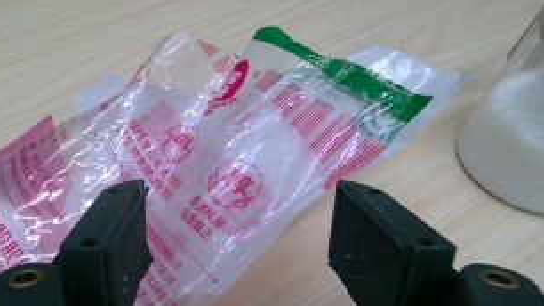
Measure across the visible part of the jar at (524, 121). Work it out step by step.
True size ≈ 8.7 cm
Edges: (524, 32), (524, 209)
Apparent size = 209 − 32 = 177 px
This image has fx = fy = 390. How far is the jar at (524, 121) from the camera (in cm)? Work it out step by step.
Distance from the camera = focal length × true size ÷ apparent size = 390 × 8.7 ÷ 177 = 19.2 cm
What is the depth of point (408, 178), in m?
0.220
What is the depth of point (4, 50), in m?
0.297
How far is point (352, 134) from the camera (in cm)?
13.8
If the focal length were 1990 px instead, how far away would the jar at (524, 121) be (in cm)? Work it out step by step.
Distance from the camera = focal length × true size ÷ apparent size = 1990 × 8.7 ÷ 177 = 97.8 cm
